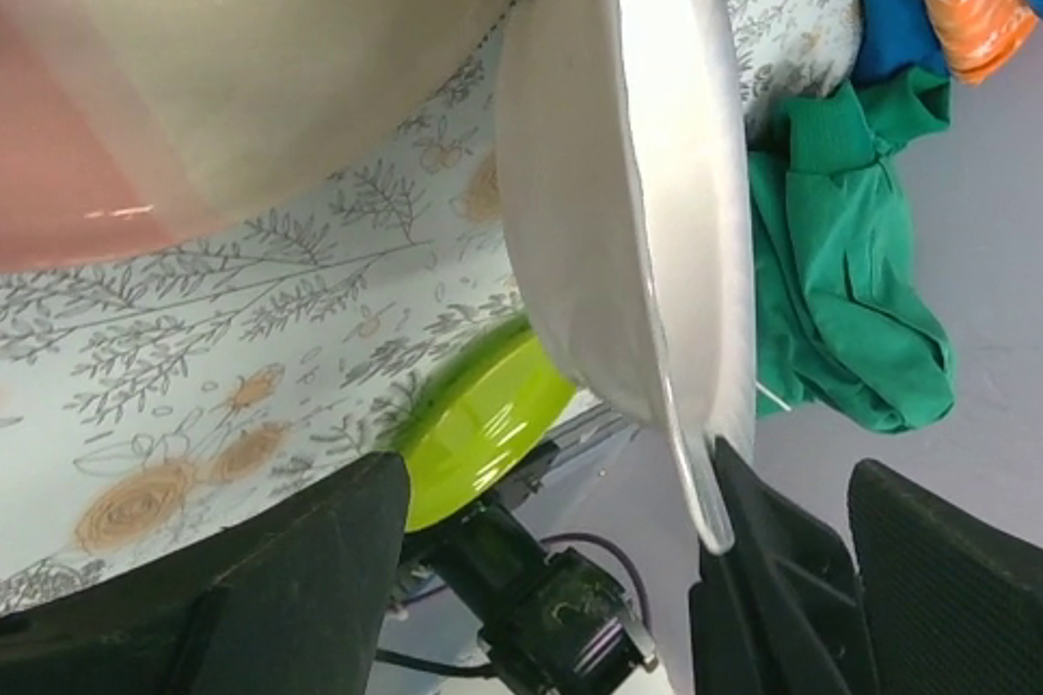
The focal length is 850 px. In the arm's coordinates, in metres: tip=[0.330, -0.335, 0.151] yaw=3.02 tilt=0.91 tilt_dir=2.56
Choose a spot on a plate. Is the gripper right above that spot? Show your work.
Plate: pixel (197, 24)
Where the gripper would land: (186, 93)
Gap right in the image: about 0.010 m
Gap up in the image: about 0.011 m
Image right, in the arm's axes = (cos(yaw), sin(yaw)) = (cos(3.02), sin(3.02)) = (-0.993, 0.121)
Image up, in the arm's axes = (-sin(yaw), cos(yaw)) = (-0.121, -0.993)
Move = gap right * image right + gap up * image up = 0.010 * (-0.993, 0.121) + 0.011 * (-0.121, -0.993) = (-0.011, -0.010) m
New position = tip + move = (0.330, -0.335) + (-0.011, -0.010) = (0.319, -0.345) m
Distance to move = sqrt((-0.011)^2 + (-0.010)^2) = 0.015 m
Lined up (within 0.02 m)? 0.015 < 0.02, so yes
